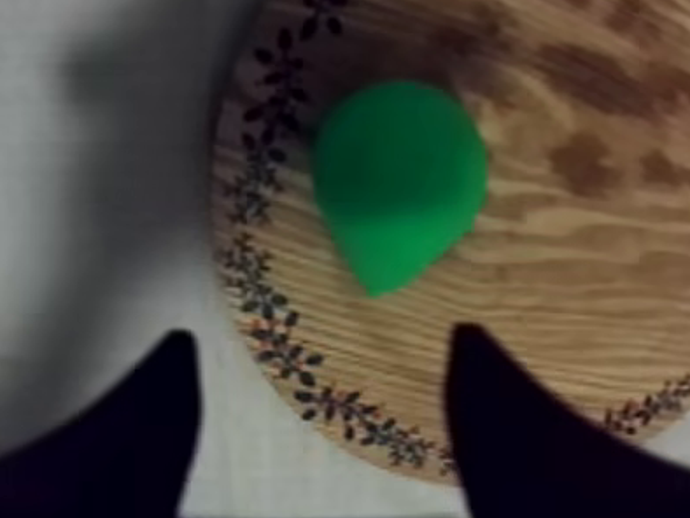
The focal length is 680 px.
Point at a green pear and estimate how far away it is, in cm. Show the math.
Position in the image: (400, 184)
Endpoints: (357, 91), (440, 257)
Size in the image = sqrt((440 - 357)^2 + (257 - 91)^2) = 186 px
Actual size ≈ 6.5 cm
Depth = focal length * actual size / size in the image = 680 * 6.5 / 186 = 23.8 cm
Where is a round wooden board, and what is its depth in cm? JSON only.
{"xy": [620, 95], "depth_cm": 27.8}
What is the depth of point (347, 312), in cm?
28.4
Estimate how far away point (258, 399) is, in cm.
29.8
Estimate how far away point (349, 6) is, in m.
0.247
